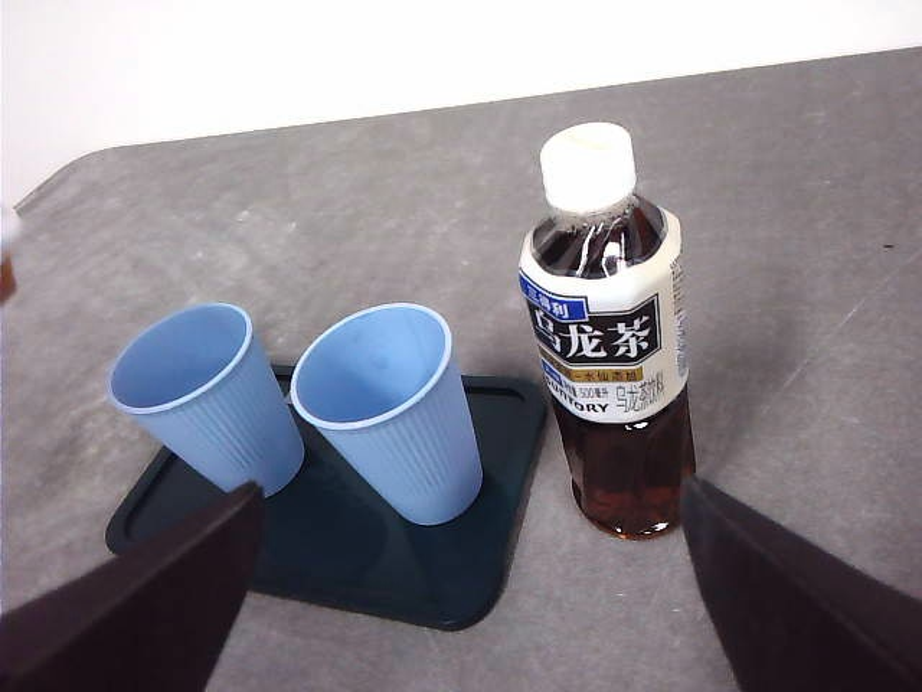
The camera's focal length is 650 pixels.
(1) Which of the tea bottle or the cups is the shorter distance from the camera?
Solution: Between the tea bottle and the cups, the one that comes first in depth is the tea bottle.
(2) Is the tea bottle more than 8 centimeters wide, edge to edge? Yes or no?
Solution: No
